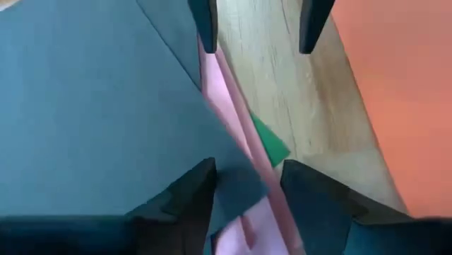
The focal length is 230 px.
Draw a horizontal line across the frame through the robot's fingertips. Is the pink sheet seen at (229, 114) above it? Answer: yes
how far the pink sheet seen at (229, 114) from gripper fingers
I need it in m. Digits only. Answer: 0.029
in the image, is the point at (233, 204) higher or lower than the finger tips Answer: lower
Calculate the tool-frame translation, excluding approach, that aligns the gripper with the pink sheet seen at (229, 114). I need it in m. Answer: left 0.009 / up 0.023
